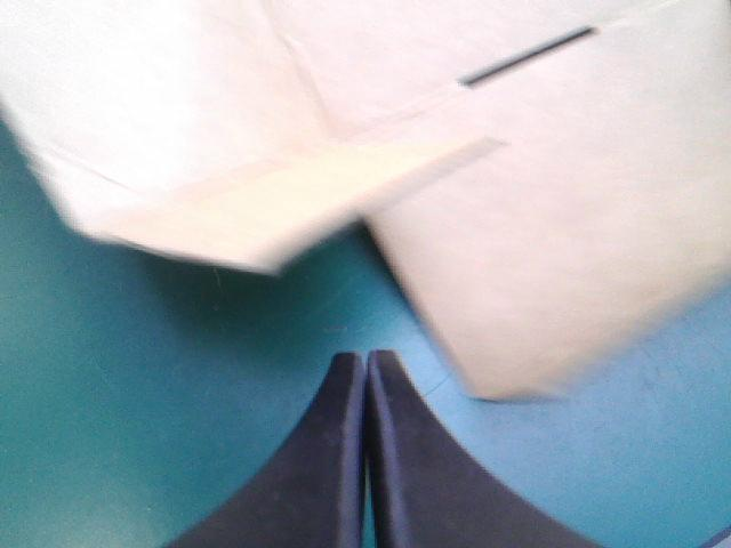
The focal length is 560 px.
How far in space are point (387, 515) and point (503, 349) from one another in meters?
0.163

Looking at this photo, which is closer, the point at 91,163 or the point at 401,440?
the point at 401,440

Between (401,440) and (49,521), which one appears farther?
(49,521)

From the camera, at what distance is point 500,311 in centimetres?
22.5

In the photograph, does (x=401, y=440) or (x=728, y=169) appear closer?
(x=401, y=440)

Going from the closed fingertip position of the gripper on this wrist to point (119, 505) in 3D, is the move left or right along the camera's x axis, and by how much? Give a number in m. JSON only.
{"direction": "left", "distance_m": 0.086}

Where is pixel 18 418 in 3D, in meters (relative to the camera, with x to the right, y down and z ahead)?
(-0.125, 0.063, 0.208)

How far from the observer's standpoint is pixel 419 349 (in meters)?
0.219

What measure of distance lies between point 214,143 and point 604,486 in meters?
0.205

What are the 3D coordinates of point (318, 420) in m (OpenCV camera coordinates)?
(-0.007, 0.027, 0.088)

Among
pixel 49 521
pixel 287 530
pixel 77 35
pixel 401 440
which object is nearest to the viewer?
pixel 287 530

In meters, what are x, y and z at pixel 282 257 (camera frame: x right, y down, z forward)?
(-0.032, 0.005, 0.231)

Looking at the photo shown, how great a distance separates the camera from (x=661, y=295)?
228 mm

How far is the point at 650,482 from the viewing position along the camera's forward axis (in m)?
0.204

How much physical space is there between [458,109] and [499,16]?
2.16 inches

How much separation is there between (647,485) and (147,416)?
18.2 cm

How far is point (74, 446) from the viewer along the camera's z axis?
0.205 metres

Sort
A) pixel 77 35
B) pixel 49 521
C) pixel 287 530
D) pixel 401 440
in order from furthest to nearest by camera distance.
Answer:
pixel 77 35, pixel 49 521, pixel 401 440, pixel 287 530

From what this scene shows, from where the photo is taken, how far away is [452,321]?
22.3 centimetres

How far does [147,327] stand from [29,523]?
2.98 inches

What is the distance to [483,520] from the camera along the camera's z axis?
0.062 meters

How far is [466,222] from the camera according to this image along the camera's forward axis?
238 mm

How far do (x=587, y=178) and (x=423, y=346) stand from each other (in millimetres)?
103

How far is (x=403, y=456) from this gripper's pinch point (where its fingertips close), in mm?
42

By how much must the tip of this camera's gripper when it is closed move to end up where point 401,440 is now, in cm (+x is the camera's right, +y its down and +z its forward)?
(0.4, -0.3, -3.8)

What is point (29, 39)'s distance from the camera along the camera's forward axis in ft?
0.856

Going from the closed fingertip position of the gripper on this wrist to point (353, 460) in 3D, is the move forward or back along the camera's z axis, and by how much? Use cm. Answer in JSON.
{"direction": "back", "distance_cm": 4.2}
